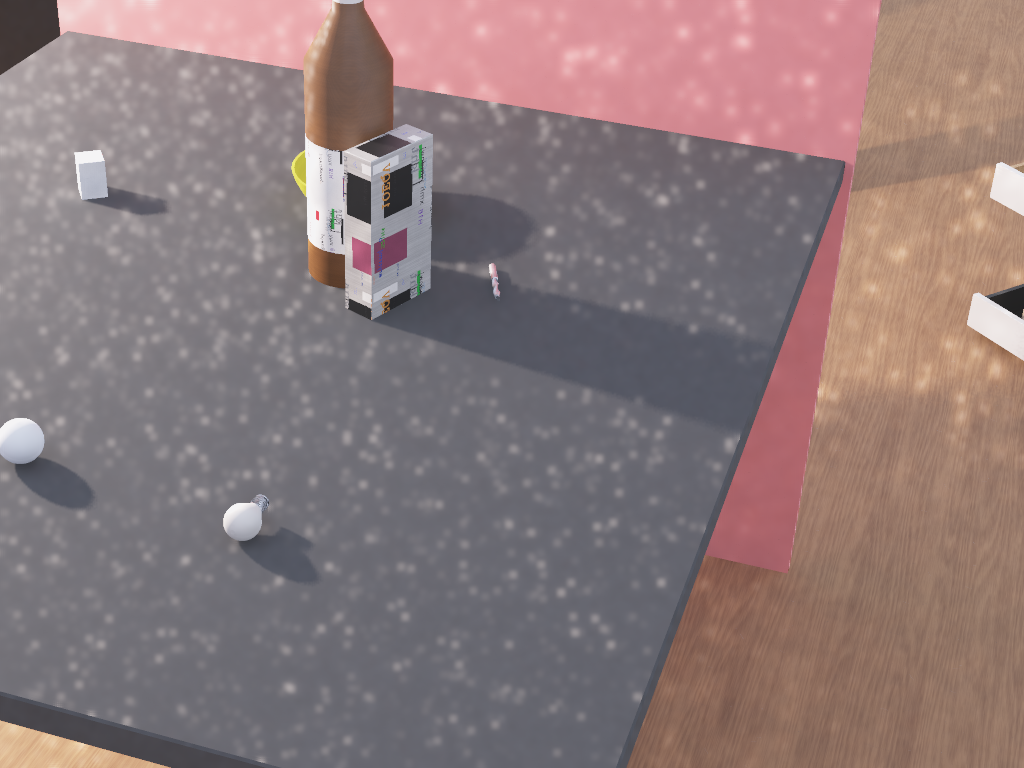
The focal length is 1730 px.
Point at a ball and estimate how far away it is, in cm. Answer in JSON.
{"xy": [21, 441], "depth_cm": 147.6}
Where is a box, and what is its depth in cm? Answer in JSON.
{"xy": [388, 220], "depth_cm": 169.1}
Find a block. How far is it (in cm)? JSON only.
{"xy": [91, 174], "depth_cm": 191.4}
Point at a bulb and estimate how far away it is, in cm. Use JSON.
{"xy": [245, 518], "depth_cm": 140.5}
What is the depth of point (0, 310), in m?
1.718
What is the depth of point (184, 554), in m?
1.405
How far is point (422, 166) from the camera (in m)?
1.701
